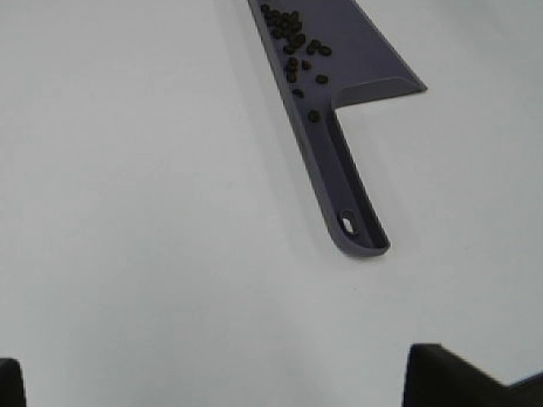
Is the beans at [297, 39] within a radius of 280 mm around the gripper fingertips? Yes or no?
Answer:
no
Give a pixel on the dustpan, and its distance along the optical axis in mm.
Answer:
[357, 67], 460 mm
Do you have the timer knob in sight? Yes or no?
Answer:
no
